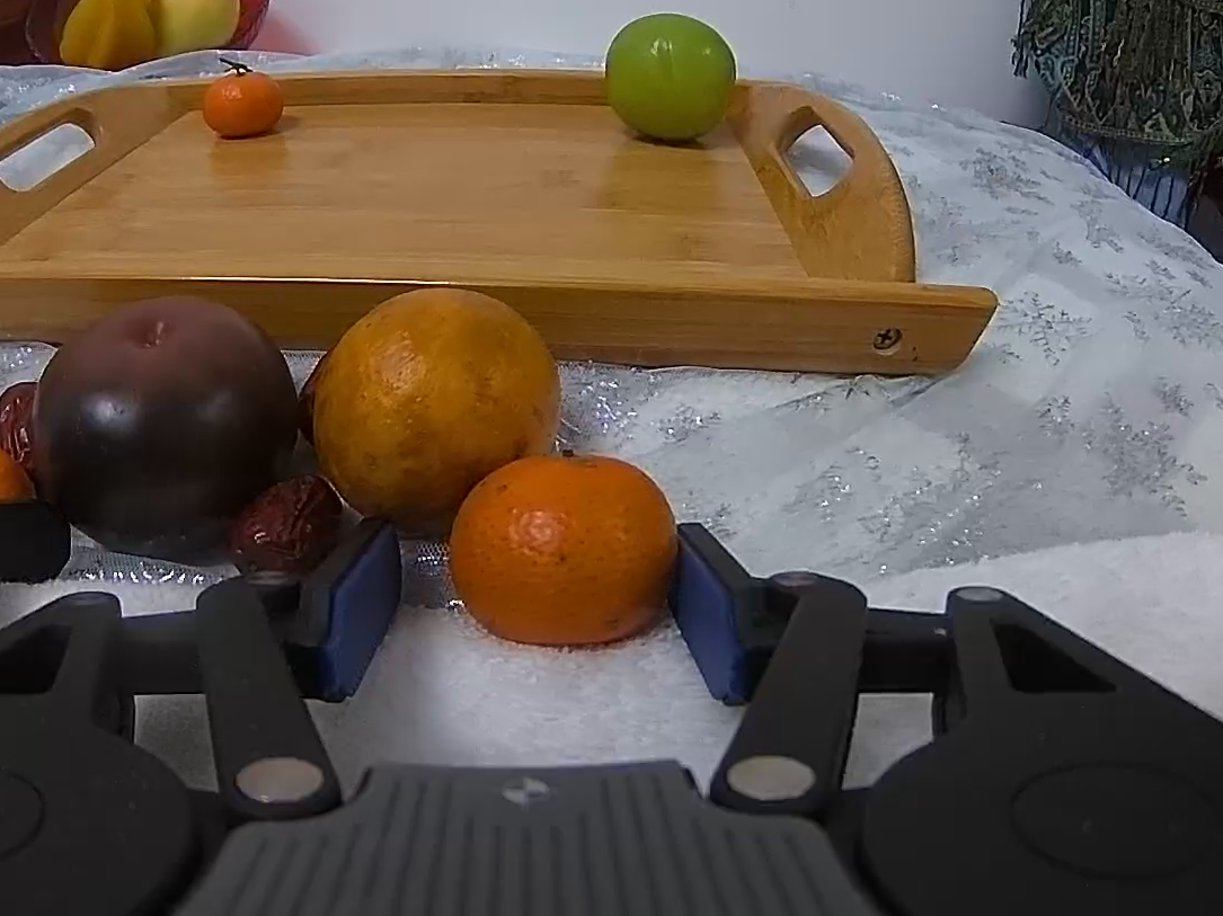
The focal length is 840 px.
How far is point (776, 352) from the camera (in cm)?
21.7
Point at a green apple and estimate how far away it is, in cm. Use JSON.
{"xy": [666, 62], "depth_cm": 34.8}
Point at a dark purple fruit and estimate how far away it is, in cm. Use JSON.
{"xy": [166, 408], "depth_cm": 16.2}
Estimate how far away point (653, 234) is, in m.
0.28
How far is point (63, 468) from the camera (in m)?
0.16
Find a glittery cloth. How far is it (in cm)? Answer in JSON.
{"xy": [1131, 393], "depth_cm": 21.8}
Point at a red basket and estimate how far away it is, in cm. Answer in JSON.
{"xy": [46, 32], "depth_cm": 59.7}
